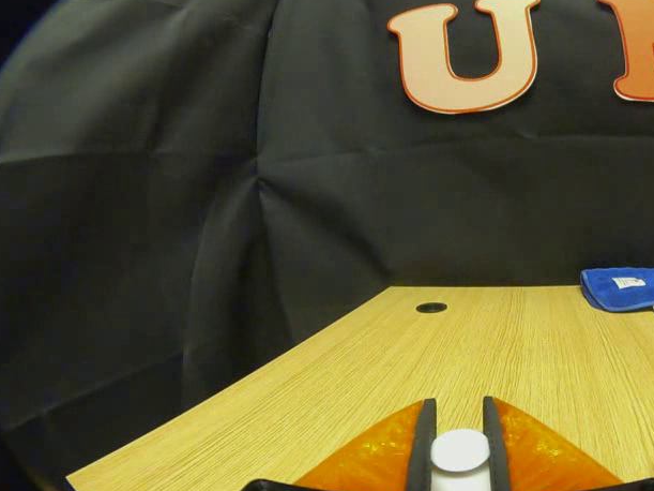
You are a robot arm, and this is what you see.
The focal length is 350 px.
| the surface at column 537, row 124 distance from the wooden table near column 519, row 348 | 0.437 m |
| deeper object, the surface at column 537, row 124 vs the wooden table near column 519, row 348 | The surface at column 537, row 124 |
| proximity winner the surface at column 256, row 197 vs the surface at column 333, row 477 | The surface at column 333, row 477 |
| the surface at column 626, row 300 range from camera | 0.366 m |
| viewer distance to the surface at column 472, row 121 | 0.549 m |
| sensor-to-surface at column 512, row 231 distance | 0.556 m |
| the surface at column 389, row 304 distance from viewpoint | 0.615 m |
